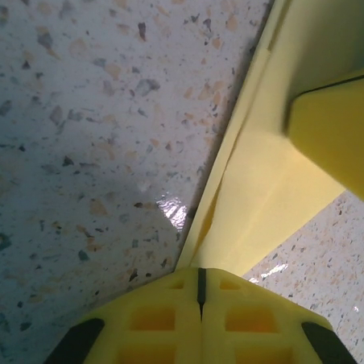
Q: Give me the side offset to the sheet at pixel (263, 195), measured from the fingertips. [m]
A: right by 0.020
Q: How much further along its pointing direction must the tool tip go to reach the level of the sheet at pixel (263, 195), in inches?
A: 0.8
